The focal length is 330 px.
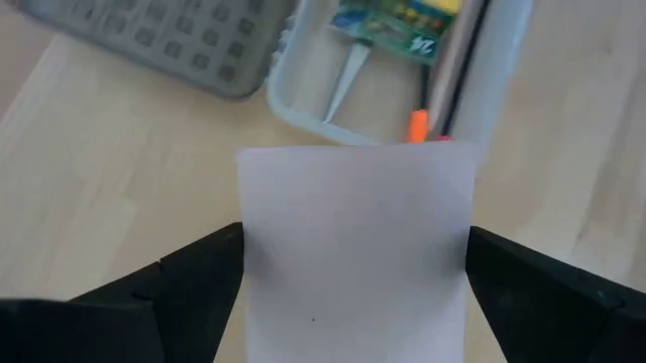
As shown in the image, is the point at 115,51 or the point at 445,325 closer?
the point at 445,325

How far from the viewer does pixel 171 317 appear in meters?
0.064

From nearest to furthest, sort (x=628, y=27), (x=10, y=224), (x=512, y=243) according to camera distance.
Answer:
(x=512, y=243) < (x=10, y=224) < (x=628, y=27)

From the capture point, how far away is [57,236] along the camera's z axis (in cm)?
19.9

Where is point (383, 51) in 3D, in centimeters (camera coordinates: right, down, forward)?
(3.9, -9.2, 22.5)

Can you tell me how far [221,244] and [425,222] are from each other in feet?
0.198

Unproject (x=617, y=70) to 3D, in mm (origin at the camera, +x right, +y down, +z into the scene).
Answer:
(231, -91, 257)

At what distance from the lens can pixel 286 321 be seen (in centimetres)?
10.6

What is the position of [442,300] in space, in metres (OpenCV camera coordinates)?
(0.037, 0.037, 0.104)

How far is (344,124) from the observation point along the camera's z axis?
0.718 feet

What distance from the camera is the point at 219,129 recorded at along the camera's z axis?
213 millimetres

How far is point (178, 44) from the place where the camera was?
20.5 centimetres

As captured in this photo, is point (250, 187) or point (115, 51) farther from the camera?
point (115, 51)

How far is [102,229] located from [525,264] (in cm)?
22.5

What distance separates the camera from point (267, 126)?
8.50 inches

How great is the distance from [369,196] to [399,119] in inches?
5.42

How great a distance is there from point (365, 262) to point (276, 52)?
161 mm

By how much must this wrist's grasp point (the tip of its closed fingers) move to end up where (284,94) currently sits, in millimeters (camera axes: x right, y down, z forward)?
(-37, -78, 104)

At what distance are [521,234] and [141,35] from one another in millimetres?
293

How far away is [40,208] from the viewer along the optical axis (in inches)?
7.83

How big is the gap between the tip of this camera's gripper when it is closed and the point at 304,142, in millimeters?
121

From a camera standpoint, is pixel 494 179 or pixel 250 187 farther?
pixel 494 179

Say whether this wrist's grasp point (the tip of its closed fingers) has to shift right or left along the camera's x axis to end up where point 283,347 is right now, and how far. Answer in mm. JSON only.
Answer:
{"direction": "left", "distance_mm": 24}

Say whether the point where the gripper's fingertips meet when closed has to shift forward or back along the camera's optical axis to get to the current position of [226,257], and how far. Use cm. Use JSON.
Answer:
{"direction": "back", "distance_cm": 2.1}

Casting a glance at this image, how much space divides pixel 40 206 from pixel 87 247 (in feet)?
0.124

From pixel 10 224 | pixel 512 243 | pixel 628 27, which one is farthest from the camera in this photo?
pixel 628 27

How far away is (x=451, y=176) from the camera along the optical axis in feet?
0.326
